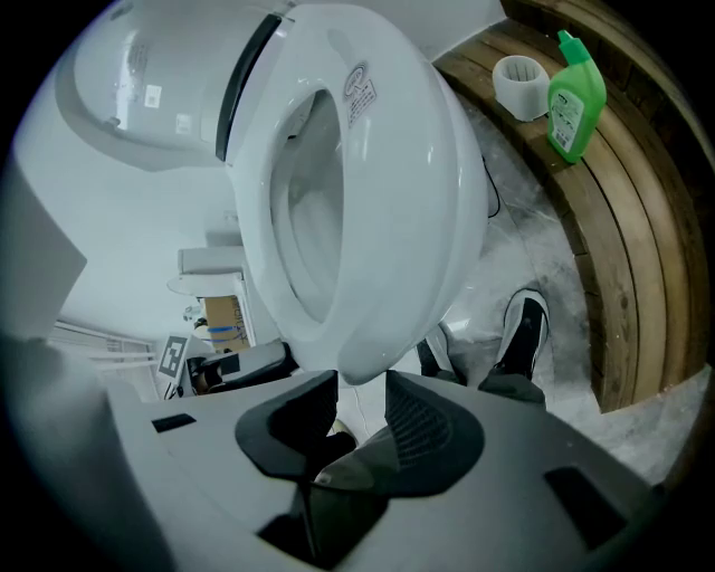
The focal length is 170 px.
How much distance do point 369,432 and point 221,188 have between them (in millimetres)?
1457

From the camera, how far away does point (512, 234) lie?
12.88 inches

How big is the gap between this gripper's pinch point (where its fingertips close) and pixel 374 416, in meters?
0.935

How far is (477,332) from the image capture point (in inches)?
16.36

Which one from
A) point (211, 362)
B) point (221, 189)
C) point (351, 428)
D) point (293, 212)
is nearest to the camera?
point (211, 362)

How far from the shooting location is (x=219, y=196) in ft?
1.767

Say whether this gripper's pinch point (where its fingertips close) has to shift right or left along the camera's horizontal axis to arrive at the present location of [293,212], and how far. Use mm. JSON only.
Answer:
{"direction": "left", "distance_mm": 147}

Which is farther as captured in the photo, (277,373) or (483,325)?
(483,325)

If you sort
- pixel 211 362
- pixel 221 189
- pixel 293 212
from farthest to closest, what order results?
pixel 221 189
pixel 293 212
pixel 211 362

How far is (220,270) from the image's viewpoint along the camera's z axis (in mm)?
761

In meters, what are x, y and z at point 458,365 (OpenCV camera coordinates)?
(0.303, 0.243, 0.458)

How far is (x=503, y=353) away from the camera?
0.313 meters

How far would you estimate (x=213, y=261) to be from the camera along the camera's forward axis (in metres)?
0.717

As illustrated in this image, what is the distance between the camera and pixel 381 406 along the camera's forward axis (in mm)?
744

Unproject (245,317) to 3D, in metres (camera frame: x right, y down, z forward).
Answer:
(-0.772, 0.197, 0.982)

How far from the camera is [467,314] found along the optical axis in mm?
434

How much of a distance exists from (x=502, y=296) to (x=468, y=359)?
0.686ft

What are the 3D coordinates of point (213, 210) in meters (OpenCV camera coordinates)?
(-0.690, -0.363, 0.597)

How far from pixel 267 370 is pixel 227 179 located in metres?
0.742

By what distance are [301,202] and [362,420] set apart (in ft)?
3.698

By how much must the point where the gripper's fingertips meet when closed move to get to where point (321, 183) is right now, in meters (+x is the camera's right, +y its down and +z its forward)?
(-0.092, -0.308, 0.262)

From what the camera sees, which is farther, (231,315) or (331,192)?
(231,315)

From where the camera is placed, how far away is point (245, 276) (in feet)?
2.599

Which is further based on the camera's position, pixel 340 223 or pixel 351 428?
pixel 351 428

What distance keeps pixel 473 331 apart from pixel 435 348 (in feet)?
0.398

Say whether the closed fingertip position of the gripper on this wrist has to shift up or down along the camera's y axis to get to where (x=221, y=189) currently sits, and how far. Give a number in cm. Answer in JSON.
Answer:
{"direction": "up", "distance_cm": 45.7}

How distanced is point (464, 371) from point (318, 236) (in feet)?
1.844
